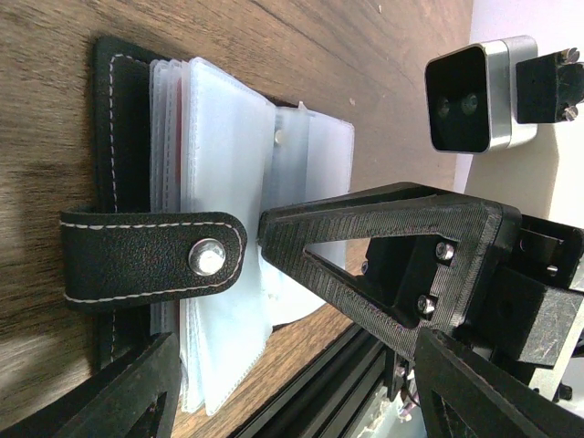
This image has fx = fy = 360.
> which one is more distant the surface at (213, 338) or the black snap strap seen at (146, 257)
surface at (213, 338)
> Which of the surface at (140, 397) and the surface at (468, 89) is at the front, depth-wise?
surface at (140, 397)
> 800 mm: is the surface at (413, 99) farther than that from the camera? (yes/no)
no
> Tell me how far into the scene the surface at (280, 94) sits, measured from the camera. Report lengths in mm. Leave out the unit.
157
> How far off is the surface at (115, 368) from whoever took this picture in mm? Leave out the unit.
70
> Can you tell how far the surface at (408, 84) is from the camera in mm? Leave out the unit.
324
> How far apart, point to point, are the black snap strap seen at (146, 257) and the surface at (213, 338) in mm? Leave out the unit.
41
